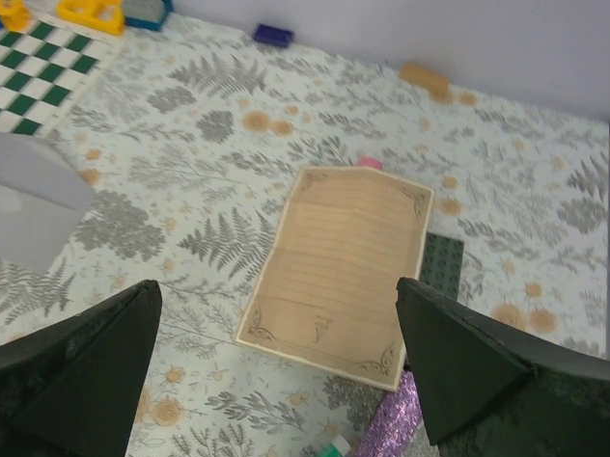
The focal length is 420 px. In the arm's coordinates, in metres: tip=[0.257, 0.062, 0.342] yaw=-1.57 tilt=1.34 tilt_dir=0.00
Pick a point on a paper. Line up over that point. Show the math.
Paper: pixel (319, 318)
Where the gripper would land: (282, 391)
Error right in the image: about 0.042 m
Error up in the image: about 0.074 m
Image right, in the arm's axes = (cos(yaw), sin(yaw)) = (cos(-1.57), sin(-1.57)) = (0.001, -1.000)
Image up, in the arm's axes = (-sin(yaw), cos(yaw)) = (1.000, 0.001)
Move = error right * image right + error up * image up = 0.042 * (0.001, -1.000) + 0.074 * (1.000, 0.001) = (0.074, -0.042) m
Target = tip + move = (0.257, 0.062) + (0.074, -0.042) = (0.331, 0.020) m
Distance to move = sqrt(0.074^2 + (-0.042)^2) = 0.085 m
Already lined up (within 0.02 m)? 0.085 >= 0.02, so no
